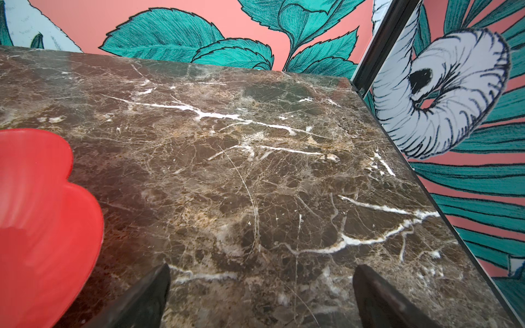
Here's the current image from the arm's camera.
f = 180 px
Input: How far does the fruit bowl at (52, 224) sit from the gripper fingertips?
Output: Around 15.1 cm to the fruit bowl.
